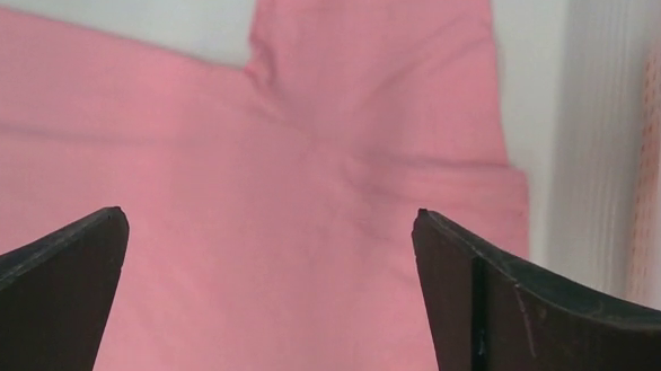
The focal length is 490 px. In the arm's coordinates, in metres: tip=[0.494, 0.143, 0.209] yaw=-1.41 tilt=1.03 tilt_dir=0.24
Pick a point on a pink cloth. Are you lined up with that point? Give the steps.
Pink cloth: pixel (6, 120)
Spot straight below the gripper: (314, 230)
Gap right in the picture ≈ -0.241 m
Gap up in the picture ≈ 0.086 m
Picture right, in the arm's axes = (cos(yaw), sin(yaw)) = (cos(-1.41), sin(-1.41)) = (0.160, -0.987)
Picture up, in the arm's axes = (-sin(yaw), cos(yaw)) = (0.987, 0.160)
Move = gap right * picture right + gap up * picture up = -0.241 * (0.160, -0.987) + 0.086 * (0.987, 0.160) = (0.046, 0.252) m
Target = tip + move = (0.494, 0.143) + (0.046, 0.252) = (0.540, 0.395) m
Distance to move = sqrt(0.046^2 + 0.252^2) = 0.256 m
Lined up (within 0.02 m)? 0.256 >= 0.02, so no
